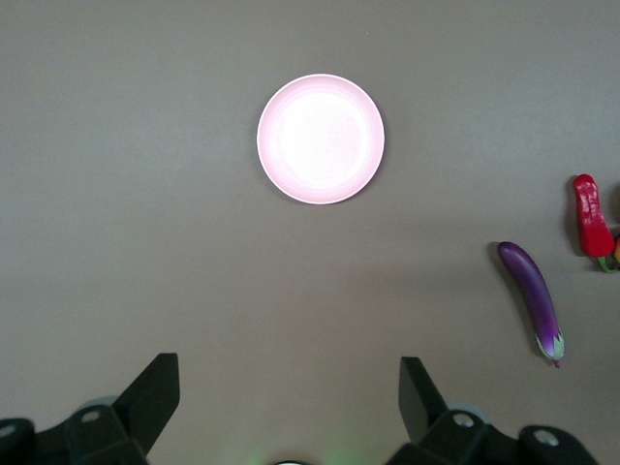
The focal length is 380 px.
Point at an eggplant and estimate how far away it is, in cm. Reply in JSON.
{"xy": [528, 278], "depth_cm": 60.4}
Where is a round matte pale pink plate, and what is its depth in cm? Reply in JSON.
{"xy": [320, 139], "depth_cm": 60.1}
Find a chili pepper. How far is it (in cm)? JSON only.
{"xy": [597, 241], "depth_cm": 60.0}
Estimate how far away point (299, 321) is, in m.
0.659
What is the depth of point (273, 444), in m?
0.699
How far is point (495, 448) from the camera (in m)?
0.100
